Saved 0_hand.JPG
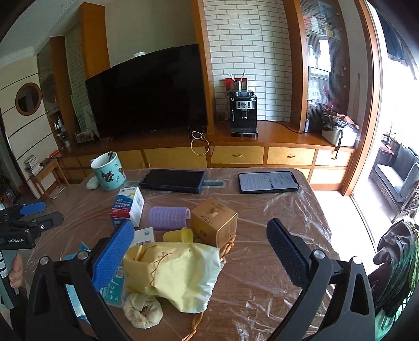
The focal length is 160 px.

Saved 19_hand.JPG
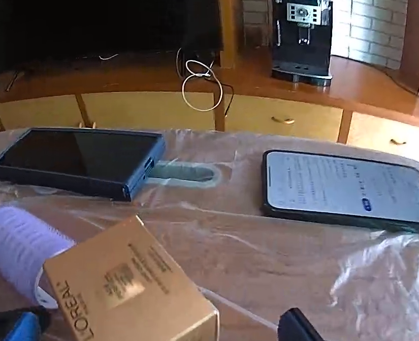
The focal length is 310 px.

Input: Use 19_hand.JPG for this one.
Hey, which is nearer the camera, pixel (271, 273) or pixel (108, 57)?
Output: pixel (271, 273)
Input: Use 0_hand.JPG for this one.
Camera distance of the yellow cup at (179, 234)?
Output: 24.1 cm
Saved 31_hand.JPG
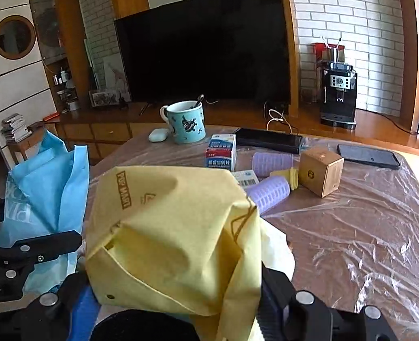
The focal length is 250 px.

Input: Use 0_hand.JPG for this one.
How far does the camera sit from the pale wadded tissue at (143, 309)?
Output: 15.0 cm
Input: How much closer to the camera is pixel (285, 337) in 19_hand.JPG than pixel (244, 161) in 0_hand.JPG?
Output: 118.6 cm
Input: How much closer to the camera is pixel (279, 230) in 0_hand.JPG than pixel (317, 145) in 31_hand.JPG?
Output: 42.5 cm
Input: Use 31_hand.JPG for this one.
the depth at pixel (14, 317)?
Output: 5.5 cm
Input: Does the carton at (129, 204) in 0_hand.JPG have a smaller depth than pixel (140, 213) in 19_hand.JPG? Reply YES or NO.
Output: NO
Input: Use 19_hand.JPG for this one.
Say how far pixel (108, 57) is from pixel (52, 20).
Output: 34.9 cm
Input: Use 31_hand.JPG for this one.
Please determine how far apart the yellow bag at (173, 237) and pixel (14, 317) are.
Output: 6.7 cm
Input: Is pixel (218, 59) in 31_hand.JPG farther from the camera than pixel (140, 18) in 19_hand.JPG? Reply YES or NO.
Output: YES
